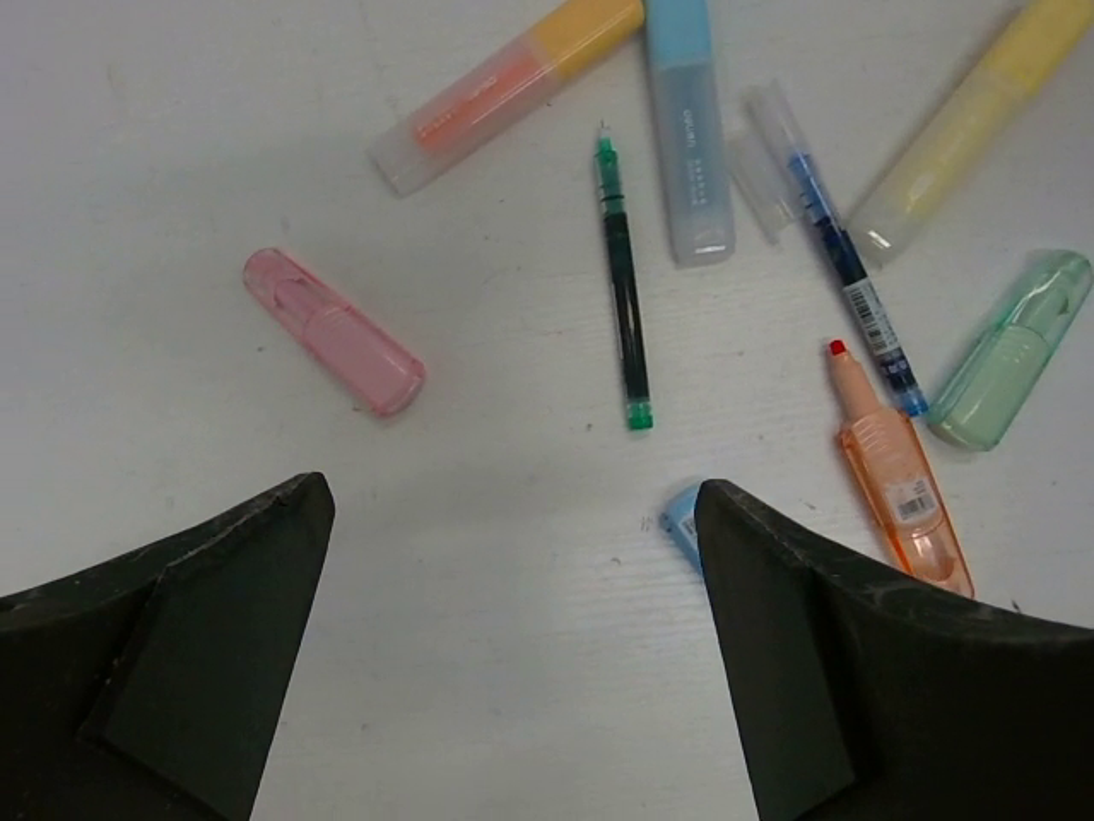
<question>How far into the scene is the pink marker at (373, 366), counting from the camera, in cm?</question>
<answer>26.1 cm</answer>
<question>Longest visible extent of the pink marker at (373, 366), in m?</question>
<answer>0.086 m</answer>
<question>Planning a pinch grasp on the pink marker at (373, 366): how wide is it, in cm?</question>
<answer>2.4 cm</answer>
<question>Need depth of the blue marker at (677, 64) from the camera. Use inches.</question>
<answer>10.0 in</answer>
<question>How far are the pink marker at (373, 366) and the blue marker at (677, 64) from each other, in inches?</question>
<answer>6.5 in</answer>
